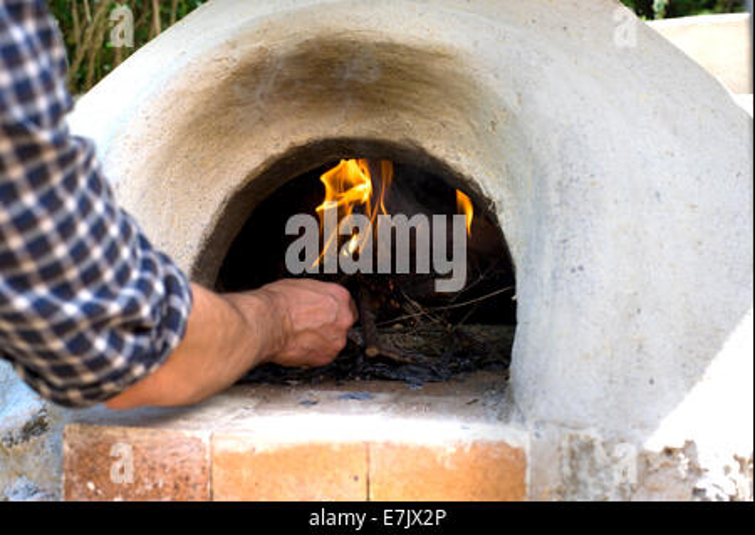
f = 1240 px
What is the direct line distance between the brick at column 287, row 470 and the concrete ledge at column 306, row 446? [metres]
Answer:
Around 0.042 metres.
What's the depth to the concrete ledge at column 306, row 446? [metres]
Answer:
That's 1.690 metres.
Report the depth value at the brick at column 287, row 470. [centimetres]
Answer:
Approximately 169.5 centimetres.
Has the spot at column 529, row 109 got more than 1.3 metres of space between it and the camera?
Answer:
Yes.
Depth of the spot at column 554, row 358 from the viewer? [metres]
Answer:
1.689 metres from the camera.
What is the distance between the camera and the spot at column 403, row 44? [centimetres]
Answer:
The depth is 188.2 centimetres.
